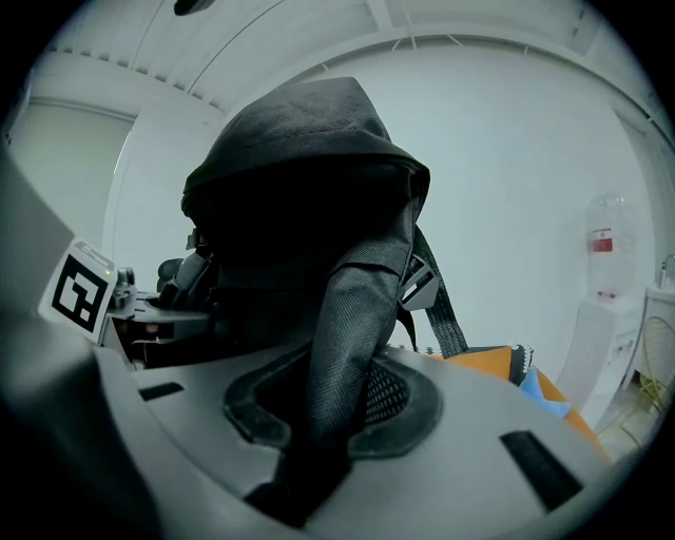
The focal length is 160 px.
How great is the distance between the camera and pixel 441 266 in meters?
0.594

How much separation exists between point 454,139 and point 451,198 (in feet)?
0.991

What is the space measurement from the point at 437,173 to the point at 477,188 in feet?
0.603

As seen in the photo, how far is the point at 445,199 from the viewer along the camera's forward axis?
567 millimetres

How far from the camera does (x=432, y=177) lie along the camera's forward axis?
22.88 inches

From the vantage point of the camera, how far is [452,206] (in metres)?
0.556

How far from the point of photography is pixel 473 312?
0.538 m

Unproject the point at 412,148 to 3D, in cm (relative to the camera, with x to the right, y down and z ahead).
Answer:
(34.7, -54.8, 60.1)

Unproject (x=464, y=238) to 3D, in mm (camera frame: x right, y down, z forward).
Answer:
(515, -110, 546)

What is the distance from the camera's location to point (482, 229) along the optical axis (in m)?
0.509

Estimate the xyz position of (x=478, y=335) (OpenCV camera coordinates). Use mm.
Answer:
(607, 304, 524)

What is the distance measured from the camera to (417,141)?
589 millimetres

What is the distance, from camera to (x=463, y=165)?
0.514 m

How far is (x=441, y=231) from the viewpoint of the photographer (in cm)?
58.5
